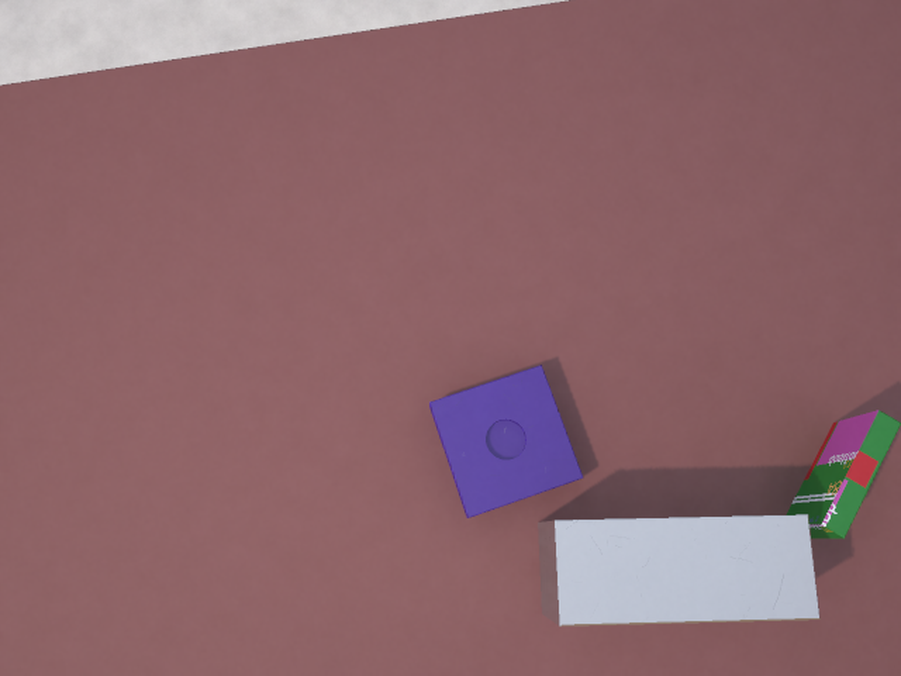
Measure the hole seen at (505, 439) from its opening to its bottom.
4 millimeters

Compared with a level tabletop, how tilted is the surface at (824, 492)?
90 deg

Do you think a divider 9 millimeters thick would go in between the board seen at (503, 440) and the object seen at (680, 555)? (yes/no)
yes

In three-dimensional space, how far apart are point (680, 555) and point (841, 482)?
88 millimeters

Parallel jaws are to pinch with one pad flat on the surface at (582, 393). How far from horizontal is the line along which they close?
90 deg

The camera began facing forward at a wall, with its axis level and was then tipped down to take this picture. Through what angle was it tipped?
77 deg

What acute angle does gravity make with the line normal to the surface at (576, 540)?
0 deg

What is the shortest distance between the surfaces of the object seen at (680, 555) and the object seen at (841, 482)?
11 millimeters

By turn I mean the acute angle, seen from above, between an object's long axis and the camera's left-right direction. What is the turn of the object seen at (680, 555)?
1 deg

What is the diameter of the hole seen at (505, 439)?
20 millimeters

